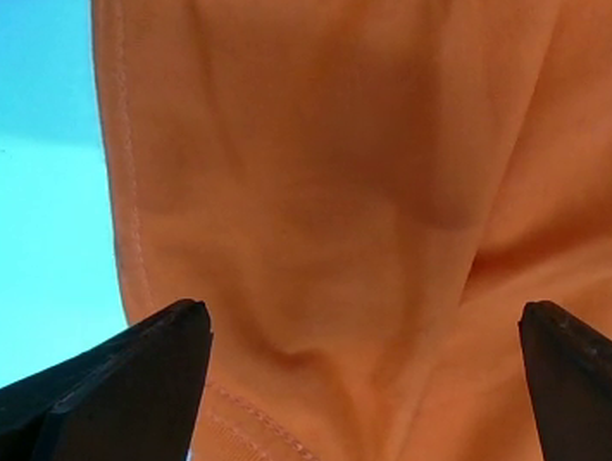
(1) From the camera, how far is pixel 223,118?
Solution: 172 millimetres or so.
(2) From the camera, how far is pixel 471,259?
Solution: 168 millimetres or so.
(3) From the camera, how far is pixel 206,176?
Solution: 179 millimetres or so.
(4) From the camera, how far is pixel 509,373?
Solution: 193 millimetres or so.
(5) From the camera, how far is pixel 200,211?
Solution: 182 millimetres or so.
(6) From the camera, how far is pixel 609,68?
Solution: 153 millimetres or so.
